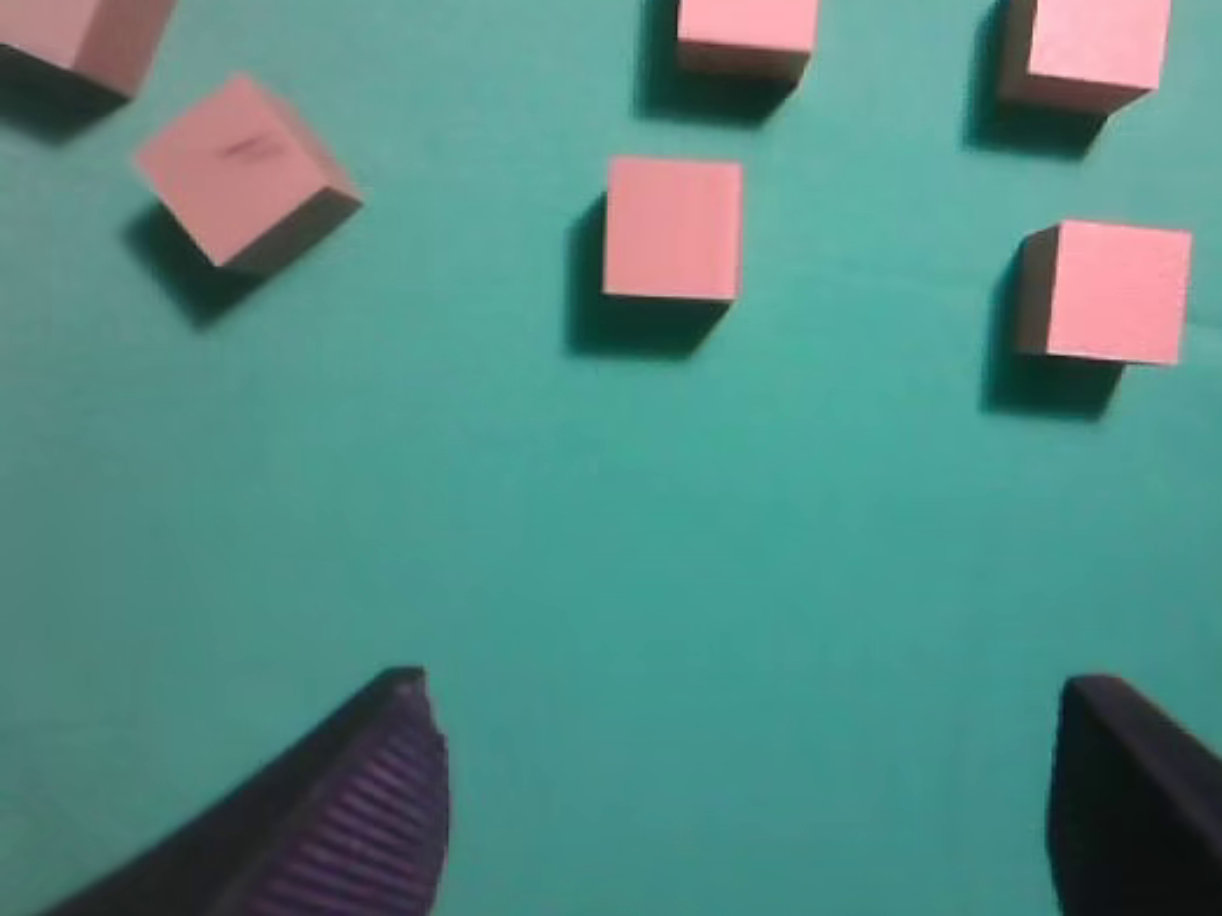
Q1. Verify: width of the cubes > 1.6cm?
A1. Yes

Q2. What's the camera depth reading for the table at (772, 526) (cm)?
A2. The camera depth at the table is 28.4cm.

